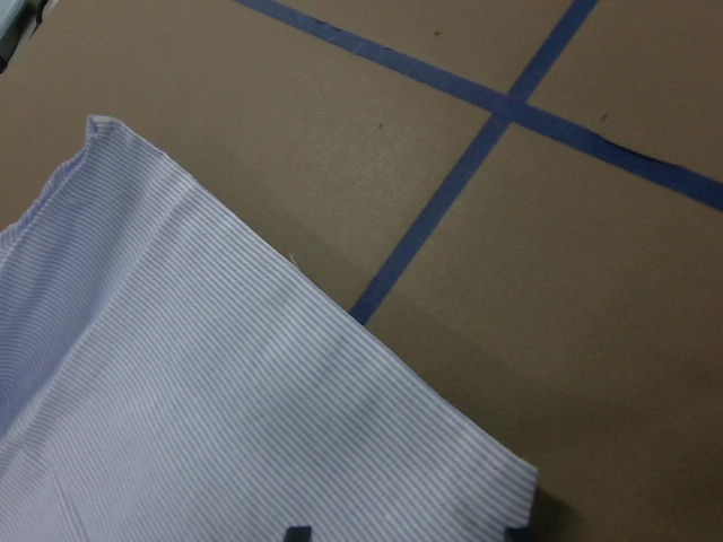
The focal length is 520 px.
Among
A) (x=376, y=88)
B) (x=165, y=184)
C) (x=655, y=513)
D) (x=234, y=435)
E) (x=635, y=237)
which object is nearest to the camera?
(x=655, y=513)

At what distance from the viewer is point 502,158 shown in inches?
8.87

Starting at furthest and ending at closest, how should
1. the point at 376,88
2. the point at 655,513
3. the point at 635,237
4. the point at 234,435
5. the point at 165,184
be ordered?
the point at 165,184
the point at 376,88
the point at 234,435
the point at 635,237
the point at 655,513

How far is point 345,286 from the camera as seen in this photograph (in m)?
0.237

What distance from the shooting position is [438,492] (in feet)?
0.607

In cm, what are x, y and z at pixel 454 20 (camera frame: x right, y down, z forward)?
(4.6, -12.3, 25.9)

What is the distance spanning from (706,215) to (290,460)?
184mm

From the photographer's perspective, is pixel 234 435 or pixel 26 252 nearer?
pixel 234 435

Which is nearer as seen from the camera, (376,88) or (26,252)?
(376,88)

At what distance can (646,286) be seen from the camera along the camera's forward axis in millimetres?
187

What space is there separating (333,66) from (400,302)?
0.141 metres

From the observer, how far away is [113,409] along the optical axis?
0.264m

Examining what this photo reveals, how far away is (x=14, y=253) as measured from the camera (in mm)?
297

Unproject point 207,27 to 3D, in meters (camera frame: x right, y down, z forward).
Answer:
(-0.101, -0.157, 0.339)

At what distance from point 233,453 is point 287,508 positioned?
35 mm

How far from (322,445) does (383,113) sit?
159mm

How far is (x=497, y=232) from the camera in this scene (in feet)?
0.708

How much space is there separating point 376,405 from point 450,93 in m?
0.147

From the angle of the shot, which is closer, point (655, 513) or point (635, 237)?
point (655, 513)

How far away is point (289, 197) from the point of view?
0.267 metres

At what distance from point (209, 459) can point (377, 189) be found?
144 millimetres

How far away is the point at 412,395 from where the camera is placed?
202 millimetres

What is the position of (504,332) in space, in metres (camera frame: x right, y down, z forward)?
(0.055, 0.024, 0.202)
